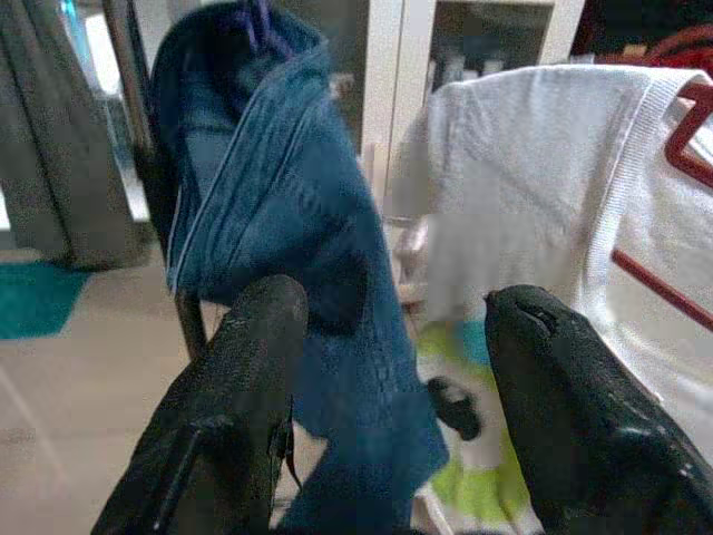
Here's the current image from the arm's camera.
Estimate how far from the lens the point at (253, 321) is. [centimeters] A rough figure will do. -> 8 cm
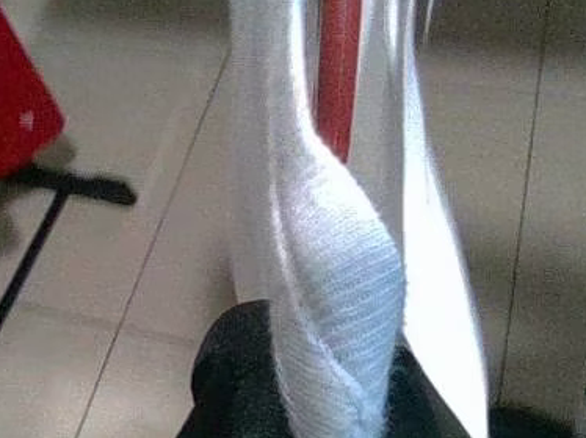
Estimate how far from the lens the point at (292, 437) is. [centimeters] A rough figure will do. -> 6 cm
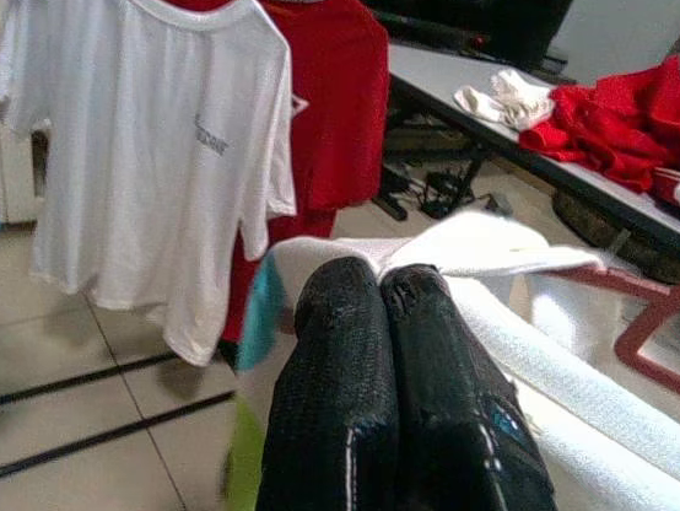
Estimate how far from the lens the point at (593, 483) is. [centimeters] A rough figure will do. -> 9 cm
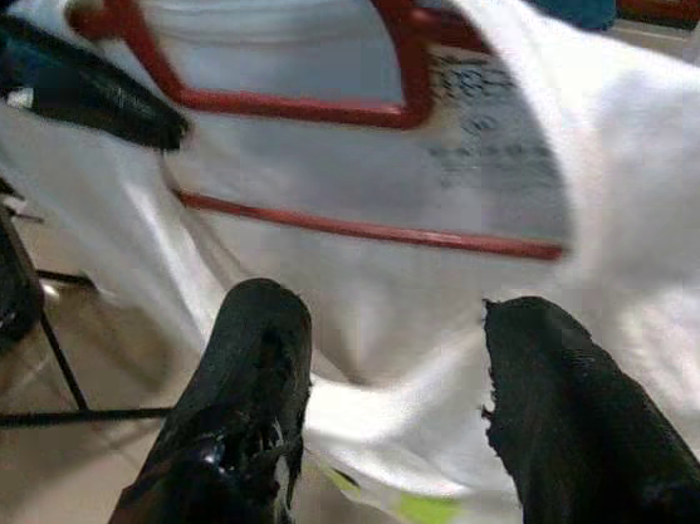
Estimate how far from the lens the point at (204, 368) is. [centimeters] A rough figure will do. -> 7 cm
